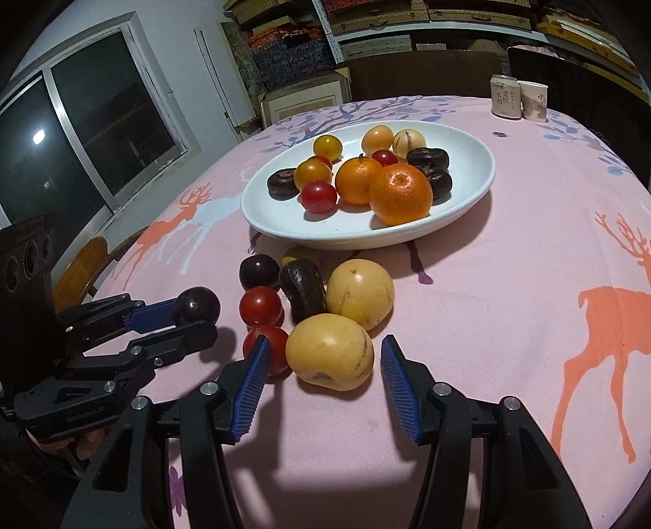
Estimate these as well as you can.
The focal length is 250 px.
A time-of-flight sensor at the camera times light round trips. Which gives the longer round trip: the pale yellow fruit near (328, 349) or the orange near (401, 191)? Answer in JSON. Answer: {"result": "the orange"}
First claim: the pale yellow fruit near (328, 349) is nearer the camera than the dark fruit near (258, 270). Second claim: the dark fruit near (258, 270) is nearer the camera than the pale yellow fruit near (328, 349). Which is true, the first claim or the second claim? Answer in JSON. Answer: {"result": "the first claim"}
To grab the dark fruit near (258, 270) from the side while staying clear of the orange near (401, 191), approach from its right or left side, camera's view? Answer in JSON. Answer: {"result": "left"}
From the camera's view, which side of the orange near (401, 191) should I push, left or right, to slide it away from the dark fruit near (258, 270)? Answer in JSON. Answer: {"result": "left"}
